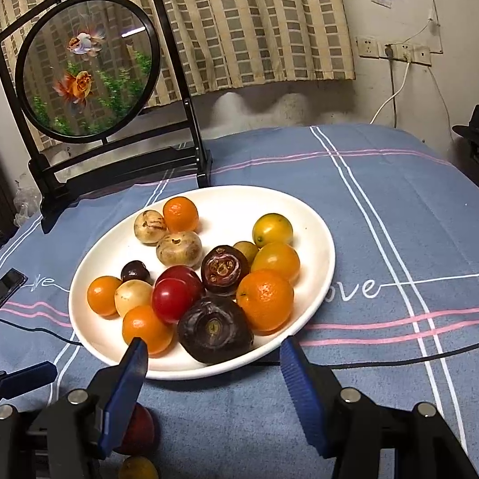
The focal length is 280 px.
gripper opening for the glossy red tomato seen at <173, 296>	3 centimeters
farther from camera (the white plate seen at <230, 211> vs the red fruit seen at <185, 277>)	the white plate
